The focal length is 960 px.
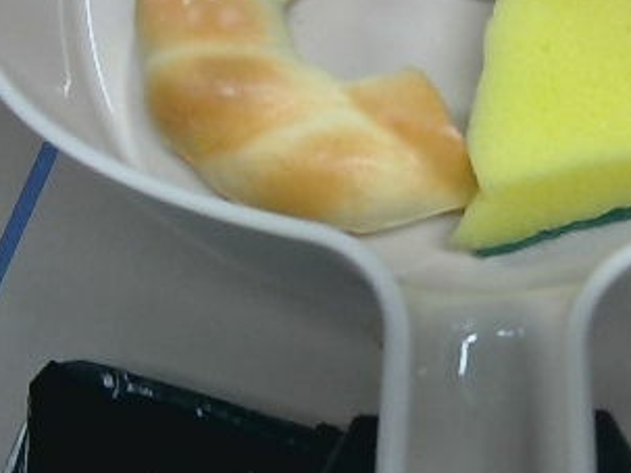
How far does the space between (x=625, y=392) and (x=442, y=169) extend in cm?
26.1

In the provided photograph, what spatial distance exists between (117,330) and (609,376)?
0.231 meters

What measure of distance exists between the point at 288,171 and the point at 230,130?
0.015 m

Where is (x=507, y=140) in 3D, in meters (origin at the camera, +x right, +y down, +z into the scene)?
(0.035, -0.018, 0.177)

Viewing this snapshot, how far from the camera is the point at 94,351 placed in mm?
468

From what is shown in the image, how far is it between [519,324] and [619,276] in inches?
0.66

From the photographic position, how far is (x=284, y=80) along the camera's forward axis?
0.193 metres

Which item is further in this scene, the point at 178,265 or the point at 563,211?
the point at 178,265

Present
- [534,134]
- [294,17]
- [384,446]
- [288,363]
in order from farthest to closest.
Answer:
[288,363]
[294,17]
[534,134]
[384,446]

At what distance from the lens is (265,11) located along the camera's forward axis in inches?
8.04

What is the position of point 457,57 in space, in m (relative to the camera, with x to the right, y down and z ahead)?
(0.032, -0.041, 0.217)

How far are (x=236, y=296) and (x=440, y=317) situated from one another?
12.75 inches

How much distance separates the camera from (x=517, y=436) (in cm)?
13.7

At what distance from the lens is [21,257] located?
0.496 m

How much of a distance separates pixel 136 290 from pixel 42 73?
11.16 inches

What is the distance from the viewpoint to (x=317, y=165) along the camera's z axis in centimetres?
18.6

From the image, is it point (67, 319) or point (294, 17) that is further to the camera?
point (67, 319)

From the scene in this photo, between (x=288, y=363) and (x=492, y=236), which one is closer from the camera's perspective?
(x=492, y=236)

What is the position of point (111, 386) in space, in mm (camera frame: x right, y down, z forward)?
(-82, 61, 398)

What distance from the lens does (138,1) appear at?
0.209m

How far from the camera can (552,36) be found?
7.24 inches

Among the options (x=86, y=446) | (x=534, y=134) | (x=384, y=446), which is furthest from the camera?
(x=86, y=446)

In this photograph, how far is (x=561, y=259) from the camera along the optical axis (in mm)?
191
